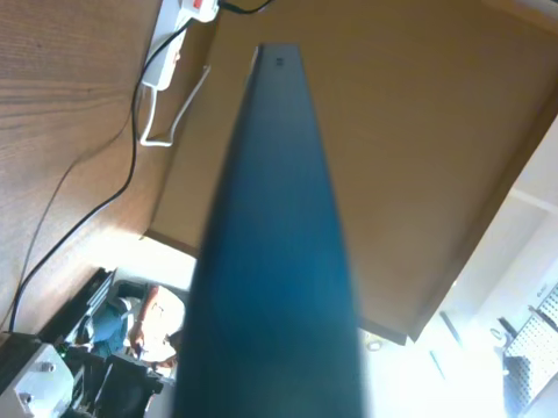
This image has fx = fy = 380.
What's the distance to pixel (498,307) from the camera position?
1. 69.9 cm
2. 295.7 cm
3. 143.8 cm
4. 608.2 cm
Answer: 2. 295.7 cm
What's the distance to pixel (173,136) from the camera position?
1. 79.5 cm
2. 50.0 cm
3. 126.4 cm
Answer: 1. 79.5 cm
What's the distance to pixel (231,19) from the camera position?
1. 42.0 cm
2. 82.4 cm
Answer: 2. 82.4 cm
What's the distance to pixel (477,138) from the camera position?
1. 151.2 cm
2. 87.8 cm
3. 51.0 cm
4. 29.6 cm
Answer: 2. 87.8 cm
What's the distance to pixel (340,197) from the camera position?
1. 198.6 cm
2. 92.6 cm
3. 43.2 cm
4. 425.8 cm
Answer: 2. 92.6 cm
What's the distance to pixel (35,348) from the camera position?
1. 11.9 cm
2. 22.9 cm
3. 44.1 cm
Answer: 2. 22.9 cm
